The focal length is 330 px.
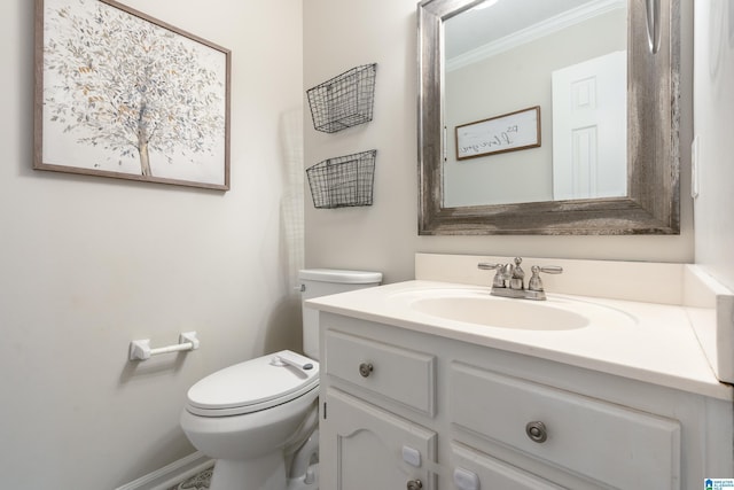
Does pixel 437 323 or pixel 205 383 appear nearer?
pixel 437 323

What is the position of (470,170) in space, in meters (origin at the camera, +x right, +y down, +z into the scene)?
(0.37, -0.27, 1.18)

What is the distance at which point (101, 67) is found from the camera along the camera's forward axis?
44.8 inches

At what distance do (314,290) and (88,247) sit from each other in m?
0.81

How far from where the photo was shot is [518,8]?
1067 millimetres

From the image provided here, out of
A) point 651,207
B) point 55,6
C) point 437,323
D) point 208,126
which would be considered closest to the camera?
point 437,323

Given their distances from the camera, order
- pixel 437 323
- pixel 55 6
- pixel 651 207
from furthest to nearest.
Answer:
pixel 55 6
pixel 651 207
pixel 437 323

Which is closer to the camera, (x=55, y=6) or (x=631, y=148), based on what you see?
(x=631, y=148)

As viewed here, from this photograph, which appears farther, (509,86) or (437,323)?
(509,86)

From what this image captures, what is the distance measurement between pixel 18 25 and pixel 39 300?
847 millimetres

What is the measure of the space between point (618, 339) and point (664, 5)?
0.86 m

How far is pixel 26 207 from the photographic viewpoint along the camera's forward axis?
3.36 feet

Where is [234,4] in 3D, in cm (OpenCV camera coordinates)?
(-61, -110, 150)

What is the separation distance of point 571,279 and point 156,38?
1.69 meters

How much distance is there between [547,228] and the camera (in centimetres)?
100

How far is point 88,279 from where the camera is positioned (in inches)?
44.7

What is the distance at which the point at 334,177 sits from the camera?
1.61m

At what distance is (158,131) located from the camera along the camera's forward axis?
4.17 feet

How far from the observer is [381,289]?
1.06m

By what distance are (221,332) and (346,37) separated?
4.87 ft

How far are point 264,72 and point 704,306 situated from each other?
1.79 meters

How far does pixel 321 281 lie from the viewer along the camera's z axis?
1.41m

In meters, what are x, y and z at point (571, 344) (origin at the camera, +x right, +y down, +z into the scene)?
(0.33, 0.16, 0.52)
